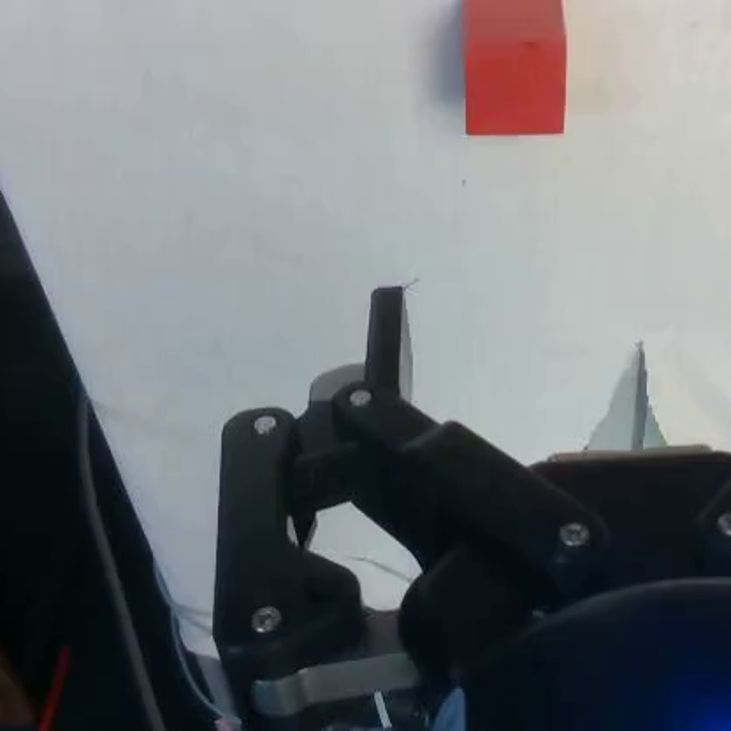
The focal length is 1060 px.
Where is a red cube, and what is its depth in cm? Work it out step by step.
Pixel: (515, 65)
Opposite edges: (464, 67), (566, 67)
Size in pixels = 566 - 464 = 102 px
Actual size ≈ 4.8 cm
Distance = focal length × actual size / size in pixels = 1060 × 4.8 / 102 = 49.9 cm
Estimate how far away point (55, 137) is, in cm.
59.6
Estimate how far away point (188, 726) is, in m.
1.20
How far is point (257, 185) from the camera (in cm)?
61.4
